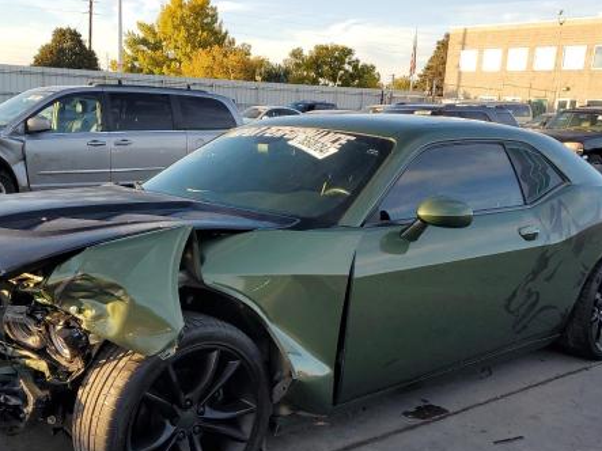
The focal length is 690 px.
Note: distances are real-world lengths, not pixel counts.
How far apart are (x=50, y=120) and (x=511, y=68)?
4918cm

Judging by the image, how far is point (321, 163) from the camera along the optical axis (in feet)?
11.6

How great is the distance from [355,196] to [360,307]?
538 mm

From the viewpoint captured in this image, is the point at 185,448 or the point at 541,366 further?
the point at 541,366

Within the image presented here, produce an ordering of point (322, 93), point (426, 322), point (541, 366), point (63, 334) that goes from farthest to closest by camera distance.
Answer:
point (322, 93) > point (541, 366) > point (426, 322) > point (63, 334)

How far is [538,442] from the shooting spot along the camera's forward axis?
3582 millimetres

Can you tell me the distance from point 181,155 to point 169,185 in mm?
5753

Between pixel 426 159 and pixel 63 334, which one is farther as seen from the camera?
pixel 426 159

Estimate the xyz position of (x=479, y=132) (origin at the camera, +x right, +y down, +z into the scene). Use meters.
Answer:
(0.99, -0.52, 3.94)

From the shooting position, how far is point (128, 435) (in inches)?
96.6

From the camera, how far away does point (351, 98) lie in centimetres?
3796

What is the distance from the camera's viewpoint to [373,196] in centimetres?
327

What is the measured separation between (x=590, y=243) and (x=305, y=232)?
7.39ft

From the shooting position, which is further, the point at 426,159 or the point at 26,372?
the point at 426,159

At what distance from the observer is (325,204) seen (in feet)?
10.7

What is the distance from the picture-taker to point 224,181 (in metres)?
3.71

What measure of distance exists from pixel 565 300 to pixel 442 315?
130cm

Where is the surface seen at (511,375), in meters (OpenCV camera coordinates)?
(1.34, 0.96, 4.47)

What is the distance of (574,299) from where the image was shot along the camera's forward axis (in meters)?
4.48

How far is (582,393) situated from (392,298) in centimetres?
182

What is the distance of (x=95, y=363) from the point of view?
8.22ft

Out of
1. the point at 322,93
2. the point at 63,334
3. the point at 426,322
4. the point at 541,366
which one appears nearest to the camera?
the point at 63,334

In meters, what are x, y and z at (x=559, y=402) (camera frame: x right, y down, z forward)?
(1.50, 1.04, 4.11)
